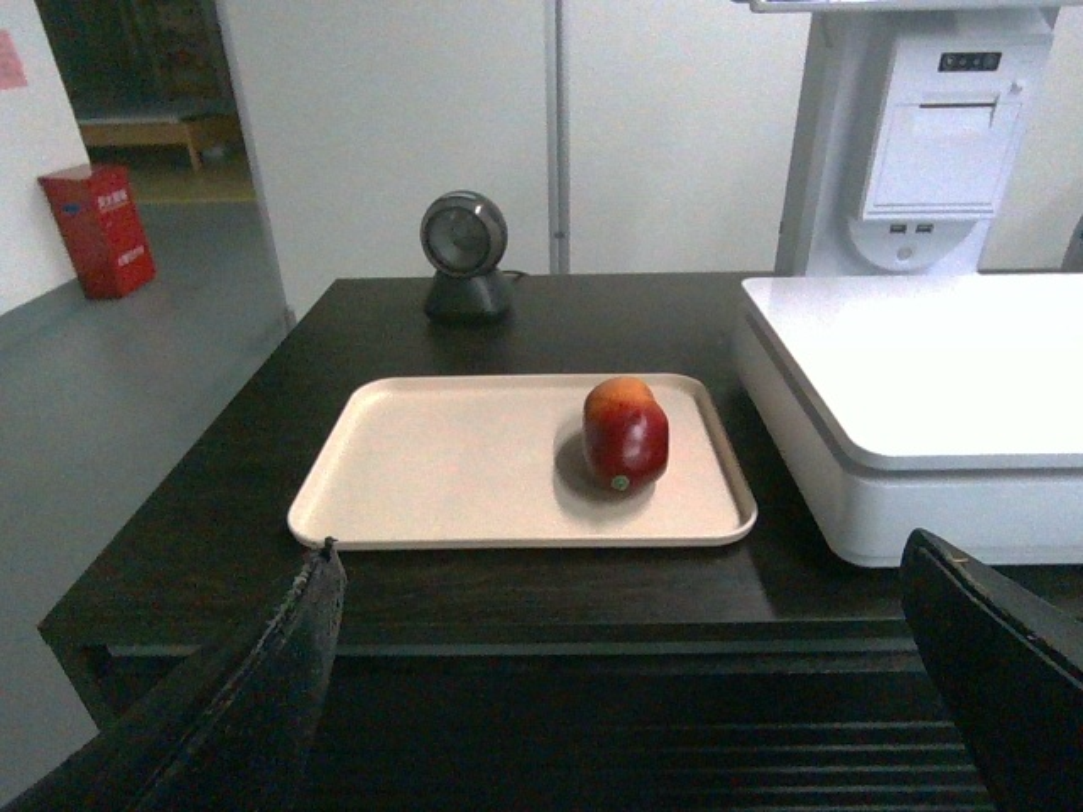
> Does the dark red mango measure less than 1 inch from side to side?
no
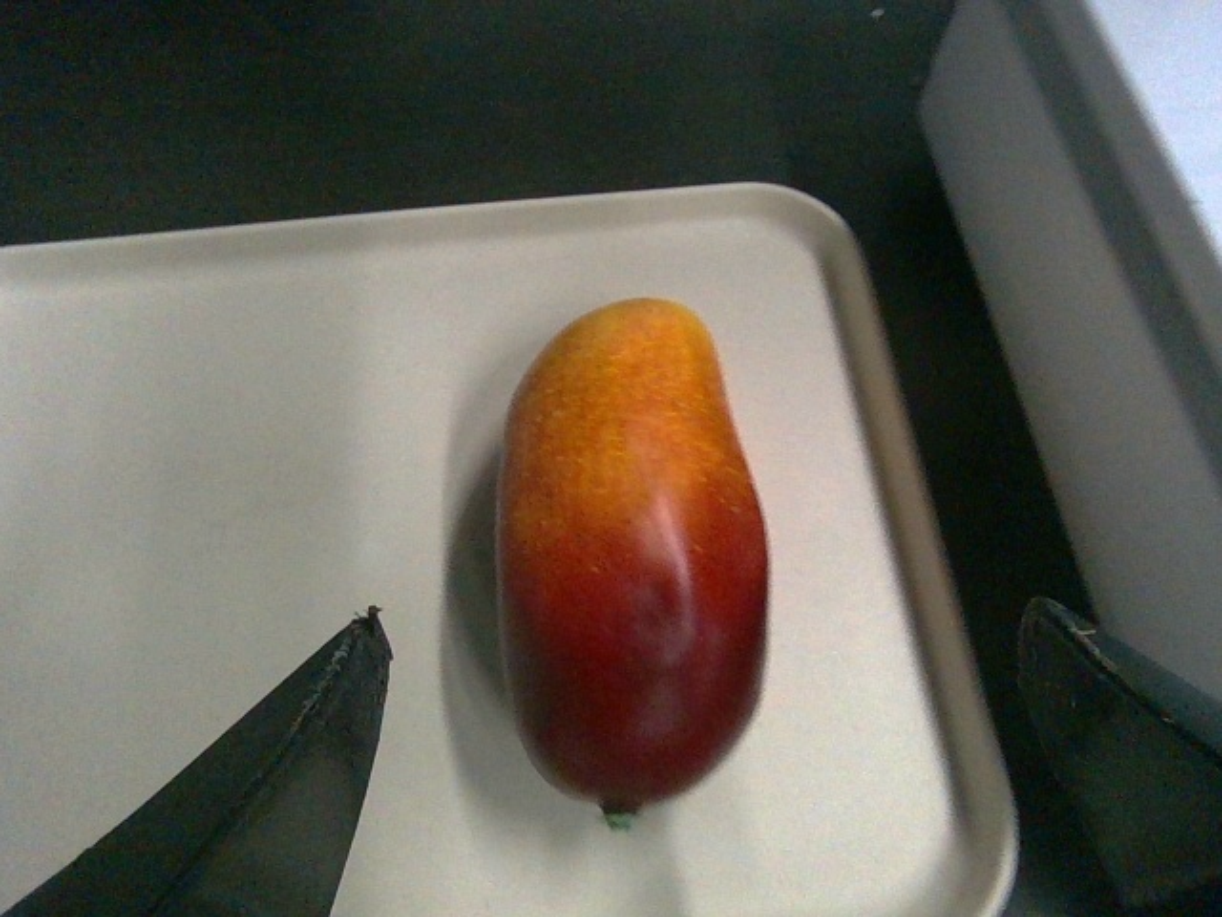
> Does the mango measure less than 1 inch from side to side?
no
